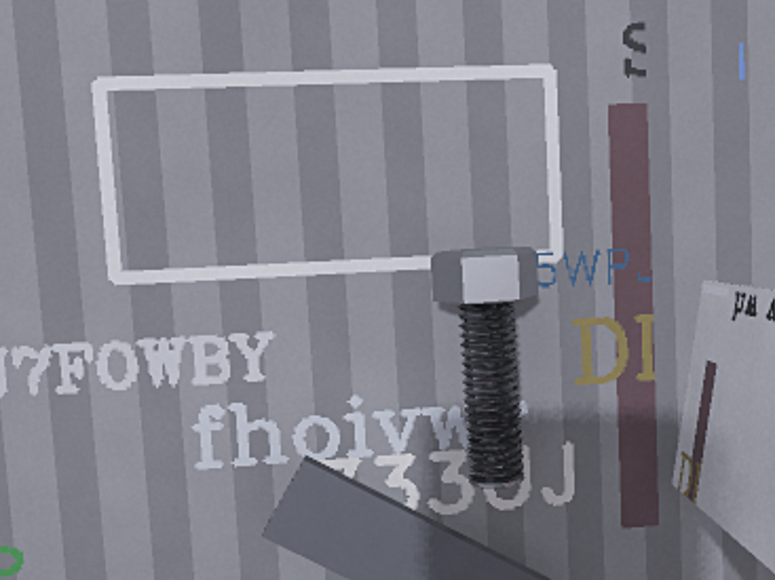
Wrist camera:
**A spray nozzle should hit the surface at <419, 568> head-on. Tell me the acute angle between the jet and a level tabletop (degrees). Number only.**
90

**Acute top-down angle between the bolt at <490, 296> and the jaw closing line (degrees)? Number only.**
84

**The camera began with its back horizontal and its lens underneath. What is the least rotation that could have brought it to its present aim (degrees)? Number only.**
4

